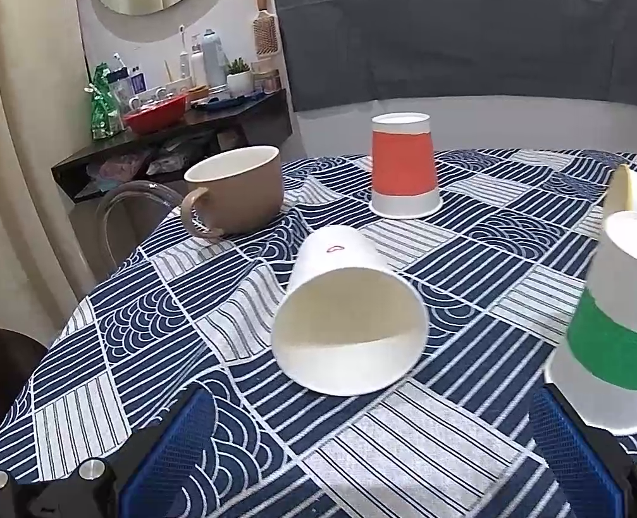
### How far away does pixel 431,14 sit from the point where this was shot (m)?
about 0.82 metres

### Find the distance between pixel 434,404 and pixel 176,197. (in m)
about 0.75 metres

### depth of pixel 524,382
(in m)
about 0.18 metres

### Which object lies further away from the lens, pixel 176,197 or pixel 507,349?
pixel 176,197

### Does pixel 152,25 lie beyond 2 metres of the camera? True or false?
false

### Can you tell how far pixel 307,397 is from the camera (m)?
about 0.20 metres

